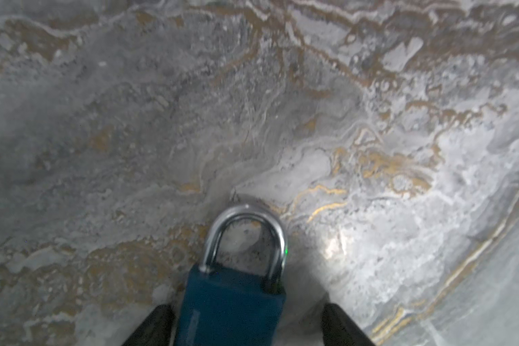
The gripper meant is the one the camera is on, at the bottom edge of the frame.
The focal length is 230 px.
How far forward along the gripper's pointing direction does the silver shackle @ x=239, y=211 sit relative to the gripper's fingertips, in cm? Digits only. 1.7
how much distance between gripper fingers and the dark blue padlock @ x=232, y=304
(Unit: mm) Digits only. 18
